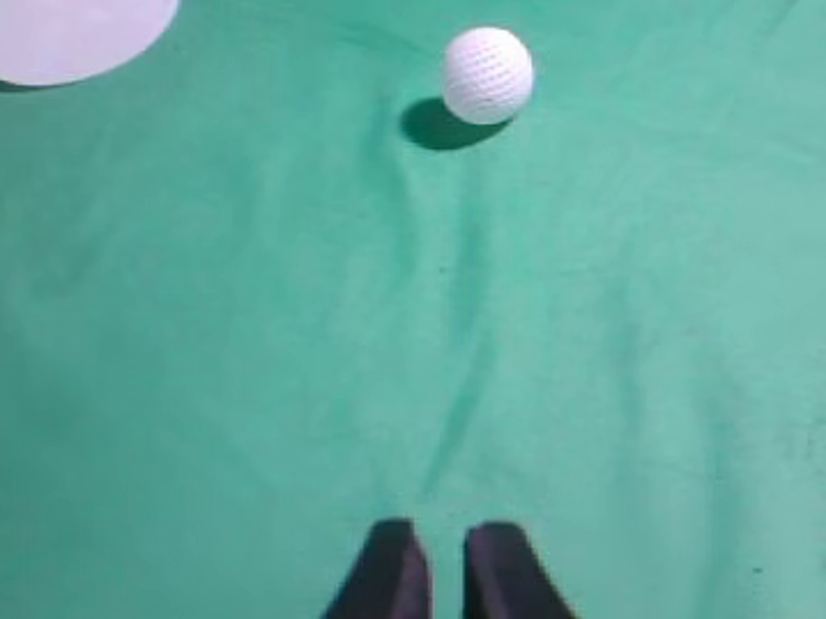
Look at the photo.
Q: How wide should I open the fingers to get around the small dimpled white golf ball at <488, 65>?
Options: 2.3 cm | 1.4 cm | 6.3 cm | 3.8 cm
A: 3.8 cm
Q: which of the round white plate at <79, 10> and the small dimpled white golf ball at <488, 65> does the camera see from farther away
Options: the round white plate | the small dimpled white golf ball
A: the round white plate
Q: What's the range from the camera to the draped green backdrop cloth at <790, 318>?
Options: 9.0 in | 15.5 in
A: 15.5 in
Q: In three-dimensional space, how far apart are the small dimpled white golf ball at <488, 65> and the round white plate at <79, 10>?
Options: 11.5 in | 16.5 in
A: 11.5 in
